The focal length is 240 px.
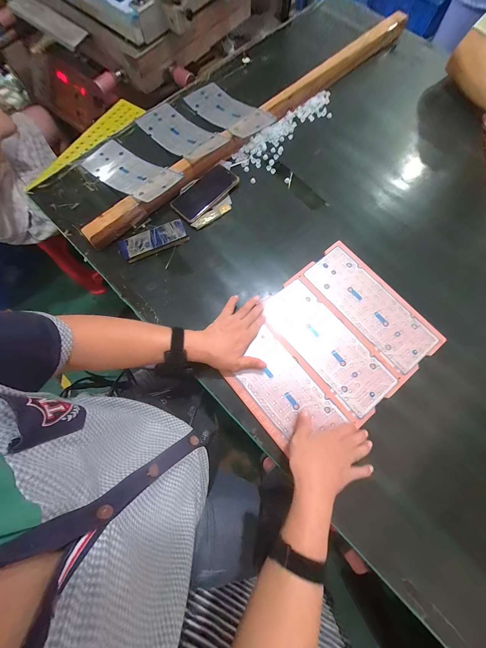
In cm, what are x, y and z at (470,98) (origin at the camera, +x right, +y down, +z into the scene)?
(59.8, -59.2, 63.4)

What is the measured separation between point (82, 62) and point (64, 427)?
119.2cm

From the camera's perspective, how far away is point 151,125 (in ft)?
2.118

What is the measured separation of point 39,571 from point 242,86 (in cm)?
106.7

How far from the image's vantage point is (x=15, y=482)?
18.0cm

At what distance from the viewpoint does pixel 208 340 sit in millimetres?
413

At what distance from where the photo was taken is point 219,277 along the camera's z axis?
521 millimetres

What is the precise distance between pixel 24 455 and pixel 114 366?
0.171 metres

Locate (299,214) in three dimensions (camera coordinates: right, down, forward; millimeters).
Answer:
(129, -251, 552)

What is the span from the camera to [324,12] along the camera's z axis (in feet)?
2.533

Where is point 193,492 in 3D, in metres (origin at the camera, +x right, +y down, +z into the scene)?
(-0.072, 0.243, 0.349)

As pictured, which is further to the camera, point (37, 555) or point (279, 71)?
point (279, 71)

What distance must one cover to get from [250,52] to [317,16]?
0.309 meters

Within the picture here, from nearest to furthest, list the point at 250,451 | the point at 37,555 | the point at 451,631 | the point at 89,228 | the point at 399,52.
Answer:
the point at 37,555 → the point at 451,631 → the point at 89,228 → the point at 399,52 → the point at 250,451

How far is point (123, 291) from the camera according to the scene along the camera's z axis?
0.523 metres

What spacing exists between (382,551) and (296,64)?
1485 millimetres

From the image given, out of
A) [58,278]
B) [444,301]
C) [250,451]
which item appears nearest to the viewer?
[444,301]

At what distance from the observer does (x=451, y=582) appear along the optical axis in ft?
1.473

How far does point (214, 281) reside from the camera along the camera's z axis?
0.519 m

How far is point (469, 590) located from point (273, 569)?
0.426 meters

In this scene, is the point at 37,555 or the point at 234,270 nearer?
the point at 37,555

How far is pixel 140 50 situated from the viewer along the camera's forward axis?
0.661 meters

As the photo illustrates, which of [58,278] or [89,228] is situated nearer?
[89,228]
